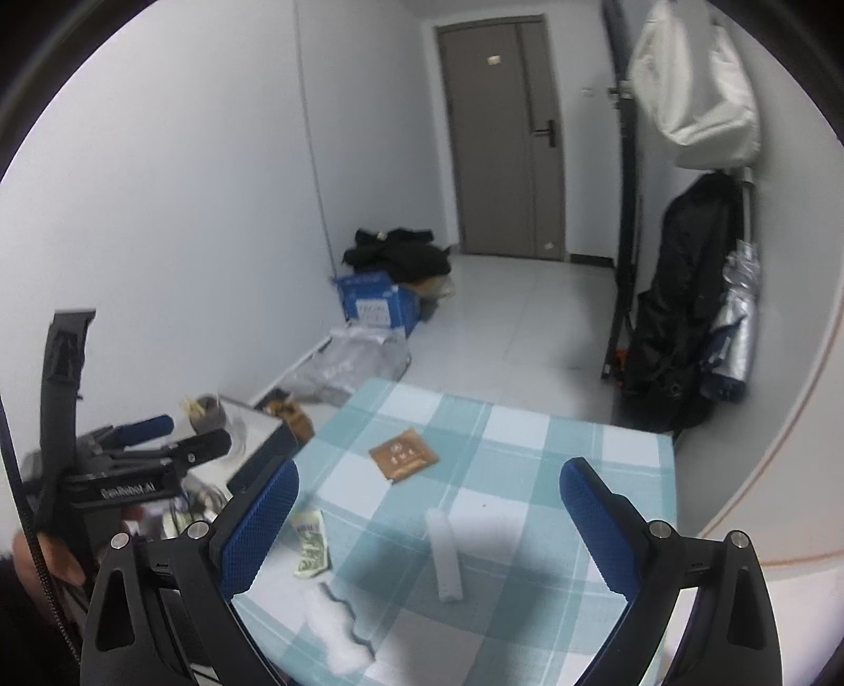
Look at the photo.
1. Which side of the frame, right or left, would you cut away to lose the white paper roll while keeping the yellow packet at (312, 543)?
Right
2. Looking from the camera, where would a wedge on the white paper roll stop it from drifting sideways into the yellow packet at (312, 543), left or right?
Left
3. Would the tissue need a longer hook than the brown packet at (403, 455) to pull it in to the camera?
No
